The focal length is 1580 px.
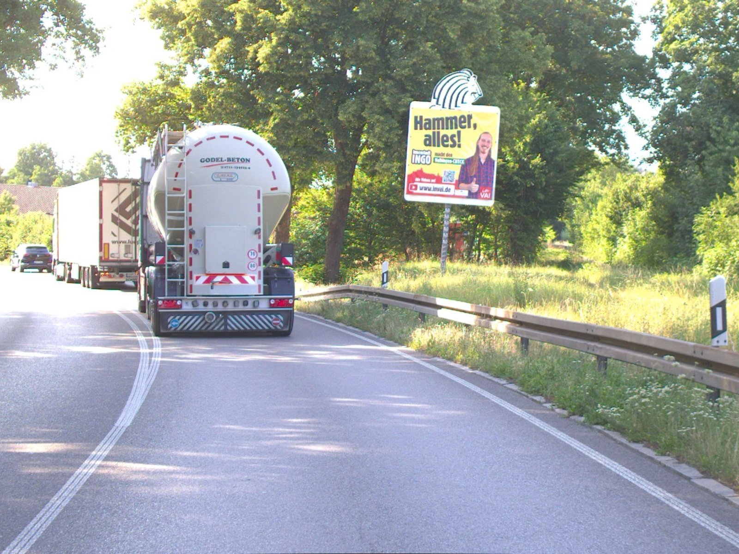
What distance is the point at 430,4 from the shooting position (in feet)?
149

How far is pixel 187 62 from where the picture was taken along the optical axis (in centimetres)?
4775

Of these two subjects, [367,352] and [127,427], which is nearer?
[127,427]

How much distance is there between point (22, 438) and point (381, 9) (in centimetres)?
3335

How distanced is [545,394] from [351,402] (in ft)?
7.02

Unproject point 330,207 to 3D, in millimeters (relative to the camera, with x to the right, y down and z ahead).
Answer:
(-1332, -2356, 53808)

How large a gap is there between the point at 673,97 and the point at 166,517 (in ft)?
221

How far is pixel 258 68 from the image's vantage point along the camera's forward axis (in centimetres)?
4816

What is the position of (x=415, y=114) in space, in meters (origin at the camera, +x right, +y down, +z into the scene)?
(1.32, -4.65, 45.59)

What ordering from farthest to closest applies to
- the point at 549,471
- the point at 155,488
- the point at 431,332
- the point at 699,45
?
the point at 699,45 → the point at 431,332 → the point at 549,471 → the point at 155,488

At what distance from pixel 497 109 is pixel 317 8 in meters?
5.84

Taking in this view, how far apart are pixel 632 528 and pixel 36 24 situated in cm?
3253

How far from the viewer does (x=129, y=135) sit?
51.6 metres

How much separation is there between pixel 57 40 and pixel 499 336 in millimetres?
19554

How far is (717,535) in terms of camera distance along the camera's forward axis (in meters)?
8.60

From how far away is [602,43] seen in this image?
73.5m

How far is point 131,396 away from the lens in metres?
16.4

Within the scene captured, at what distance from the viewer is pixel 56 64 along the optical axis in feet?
123

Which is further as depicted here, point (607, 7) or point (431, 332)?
point (607, 7)

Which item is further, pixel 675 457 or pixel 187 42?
pixel 187 42

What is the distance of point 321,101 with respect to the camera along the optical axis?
46530 millimetres

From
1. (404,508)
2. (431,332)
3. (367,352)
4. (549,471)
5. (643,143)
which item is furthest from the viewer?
(643,143)

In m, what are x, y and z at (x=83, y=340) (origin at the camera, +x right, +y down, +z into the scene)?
(-4.80, 1.07, 26.55)
